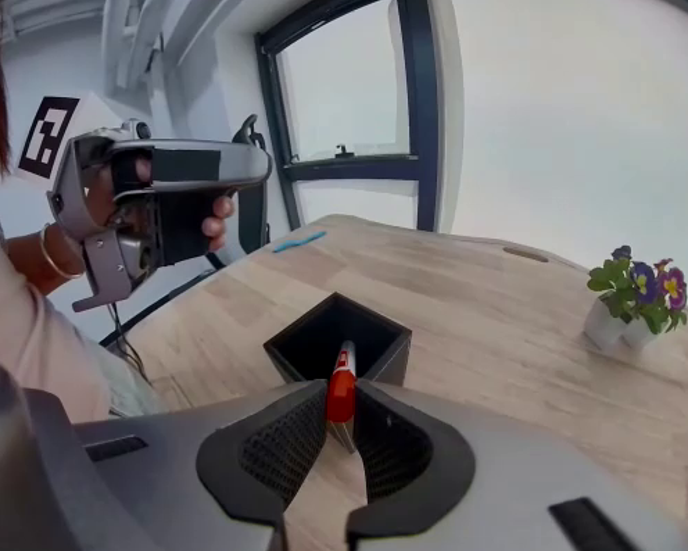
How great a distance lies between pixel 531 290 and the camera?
32.6cm

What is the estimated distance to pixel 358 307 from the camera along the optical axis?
19.1 centimetres

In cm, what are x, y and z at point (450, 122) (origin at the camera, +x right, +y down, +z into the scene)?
(40.7, -58.8, 65.4)

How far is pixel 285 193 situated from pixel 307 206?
0.571 ft

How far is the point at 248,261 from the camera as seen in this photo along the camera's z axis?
1.869 feet

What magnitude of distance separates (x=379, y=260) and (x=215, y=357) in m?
0.39

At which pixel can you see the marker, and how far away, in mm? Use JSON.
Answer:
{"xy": [339, 393], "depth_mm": 97}

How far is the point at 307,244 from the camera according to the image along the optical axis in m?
0.61

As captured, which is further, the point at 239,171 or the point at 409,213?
the point at 409,213

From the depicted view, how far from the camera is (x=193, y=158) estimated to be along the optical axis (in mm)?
100

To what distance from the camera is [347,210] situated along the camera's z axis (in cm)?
114.7

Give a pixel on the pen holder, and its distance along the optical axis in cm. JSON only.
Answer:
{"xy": [304, 321], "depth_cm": 18.6}

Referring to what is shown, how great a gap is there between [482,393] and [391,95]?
1032mm

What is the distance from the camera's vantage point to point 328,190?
115.1 centimetres

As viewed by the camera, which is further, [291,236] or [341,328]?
[291,236]

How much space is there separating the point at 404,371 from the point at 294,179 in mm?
1314

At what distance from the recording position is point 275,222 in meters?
1.33

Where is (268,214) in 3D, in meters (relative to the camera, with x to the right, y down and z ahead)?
(-0.484, -0.394, 1.274)

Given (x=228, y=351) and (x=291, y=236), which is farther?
(x=291, y=236)
